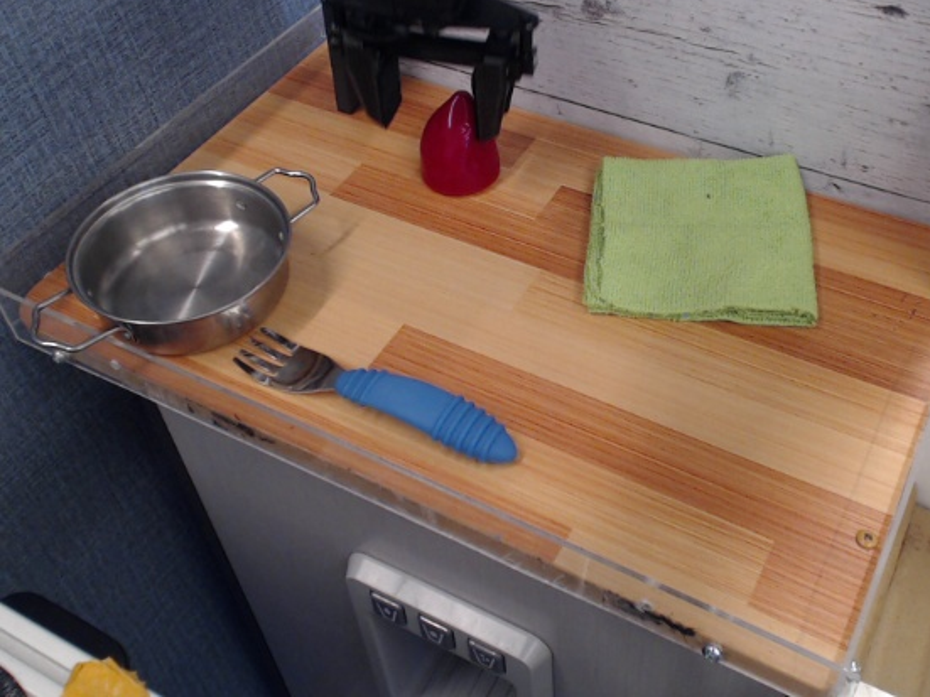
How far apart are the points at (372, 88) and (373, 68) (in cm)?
1.3
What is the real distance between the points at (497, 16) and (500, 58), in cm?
1.9
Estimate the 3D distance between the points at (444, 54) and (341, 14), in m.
0.052
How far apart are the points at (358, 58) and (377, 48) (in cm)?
1.0
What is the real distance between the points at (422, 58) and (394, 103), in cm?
4.4
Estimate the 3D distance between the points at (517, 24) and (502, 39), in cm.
1.4
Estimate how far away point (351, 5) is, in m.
0.474
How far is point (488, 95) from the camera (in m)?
0.486
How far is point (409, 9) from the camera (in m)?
0.464
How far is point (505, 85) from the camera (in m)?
0.482
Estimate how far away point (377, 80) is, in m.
0.496
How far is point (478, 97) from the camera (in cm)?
48.8
